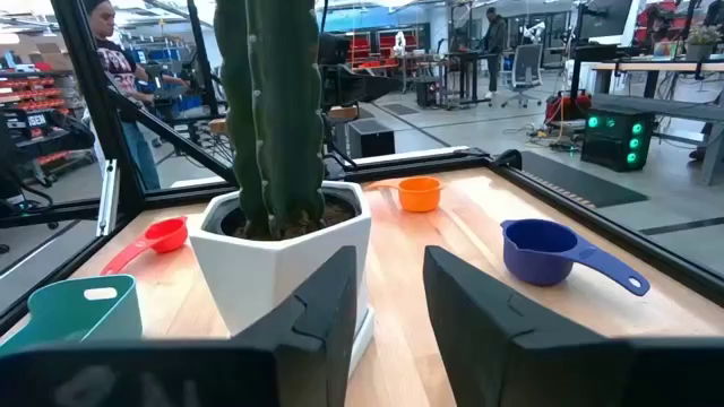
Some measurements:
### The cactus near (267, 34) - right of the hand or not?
no

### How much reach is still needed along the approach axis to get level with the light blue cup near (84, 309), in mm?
That'd be 214 mm.

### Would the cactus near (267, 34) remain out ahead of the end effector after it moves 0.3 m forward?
no

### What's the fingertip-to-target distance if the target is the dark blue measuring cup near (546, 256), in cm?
Roughly 31.2 cm.

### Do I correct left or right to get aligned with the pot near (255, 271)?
Left, as far as I can tell.

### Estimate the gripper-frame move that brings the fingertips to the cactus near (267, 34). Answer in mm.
The gripper should go 66 mm left, 73 mm up and 139 mm forward.

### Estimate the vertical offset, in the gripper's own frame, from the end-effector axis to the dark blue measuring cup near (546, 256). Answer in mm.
Move the gripper 123 mm down.

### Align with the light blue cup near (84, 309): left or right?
Pretty sure it's left.

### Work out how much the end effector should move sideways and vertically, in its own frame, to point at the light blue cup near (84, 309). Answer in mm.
Shift 297 mm left and 179 mm down.

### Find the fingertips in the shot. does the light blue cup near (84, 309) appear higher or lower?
In the shot, the light blue cup near (84, 309) appears lower than the fingertips.

